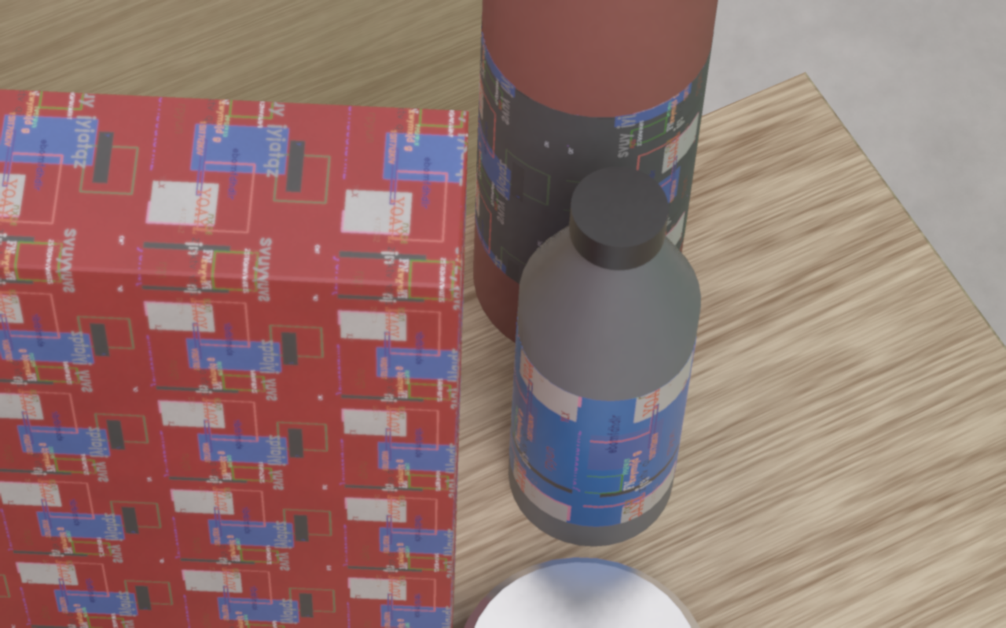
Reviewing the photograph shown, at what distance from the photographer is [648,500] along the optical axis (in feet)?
3.299

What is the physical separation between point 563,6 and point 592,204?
0.203 ft

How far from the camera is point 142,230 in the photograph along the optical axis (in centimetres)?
75.2

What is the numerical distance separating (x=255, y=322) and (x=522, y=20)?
0.187 metres

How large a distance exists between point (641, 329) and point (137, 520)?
0.560ft

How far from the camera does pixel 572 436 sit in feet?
3.146

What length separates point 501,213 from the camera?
1.005m

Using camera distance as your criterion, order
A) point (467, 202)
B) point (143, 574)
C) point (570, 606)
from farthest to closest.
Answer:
1. point (467, 202)
2. point (570, 606)
3. point (143, 574)

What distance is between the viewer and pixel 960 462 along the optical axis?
104.3cm

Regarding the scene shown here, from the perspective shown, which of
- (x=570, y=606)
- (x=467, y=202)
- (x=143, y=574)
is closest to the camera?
(x=143, y=574)

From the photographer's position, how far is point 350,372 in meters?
0.783

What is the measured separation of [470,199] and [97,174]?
2.768 feet

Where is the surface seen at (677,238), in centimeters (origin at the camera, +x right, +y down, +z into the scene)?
(6.2, -2.7, 102.9)

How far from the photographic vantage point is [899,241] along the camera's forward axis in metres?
1.093

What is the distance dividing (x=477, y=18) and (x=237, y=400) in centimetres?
69.2

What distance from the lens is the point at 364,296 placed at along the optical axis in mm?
751

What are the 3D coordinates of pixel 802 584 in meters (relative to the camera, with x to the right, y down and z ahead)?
(0.104, 0.094, 1.015)

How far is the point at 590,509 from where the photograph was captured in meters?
0.998

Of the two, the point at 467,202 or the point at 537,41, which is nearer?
the point at 537,41

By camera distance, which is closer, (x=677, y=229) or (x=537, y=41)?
(x=537, y=41)

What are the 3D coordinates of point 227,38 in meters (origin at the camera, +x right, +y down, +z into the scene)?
(-0.130, -0.130, 1.376)

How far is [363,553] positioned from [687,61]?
191 mm
